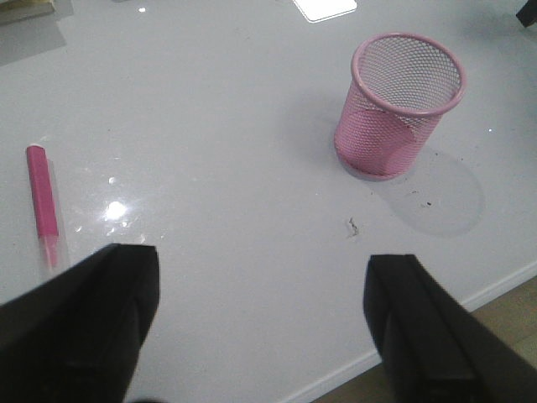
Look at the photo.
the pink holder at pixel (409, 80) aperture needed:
79 mm
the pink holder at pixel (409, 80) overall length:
123 mm
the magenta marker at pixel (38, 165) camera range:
367 mm
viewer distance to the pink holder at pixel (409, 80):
362 mm
